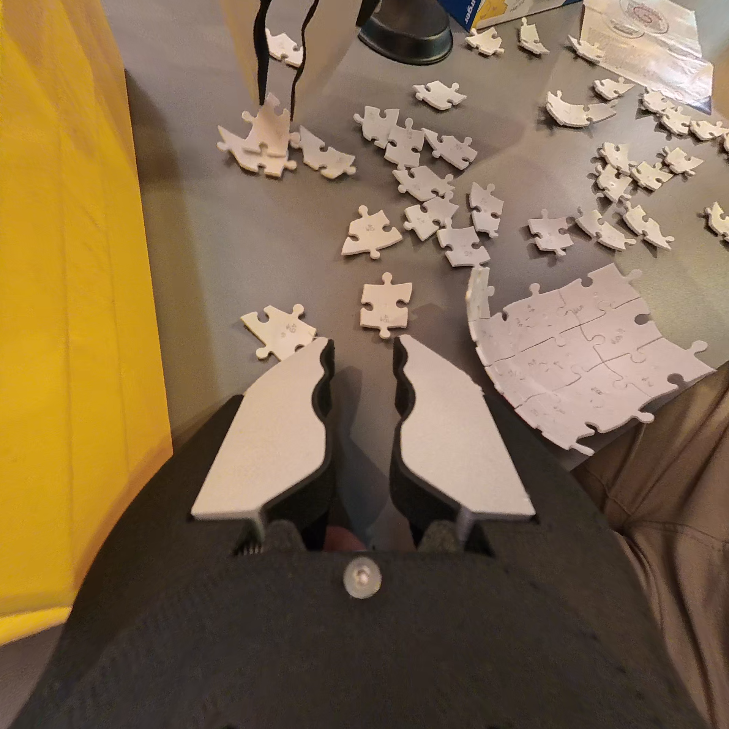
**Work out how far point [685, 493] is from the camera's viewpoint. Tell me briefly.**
22.8 centimeters from the camera.

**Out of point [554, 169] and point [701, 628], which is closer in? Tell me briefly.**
Point [701, 628], I think.

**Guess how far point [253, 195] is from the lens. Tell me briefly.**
The camera is 18.0 centimeters from point [253, 195].

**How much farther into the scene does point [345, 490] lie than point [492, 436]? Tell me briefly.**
Around 6.0 centimeters, I think.

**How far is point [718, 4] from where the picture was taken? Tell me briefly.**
Somewhere near 40.1 centimeters.

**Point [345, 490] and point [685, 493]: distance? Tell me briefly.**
That's roughly 26.6 centimeters.

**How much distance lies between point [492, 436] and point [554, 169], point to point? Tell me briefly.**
Looks like 25.8 centimeters.

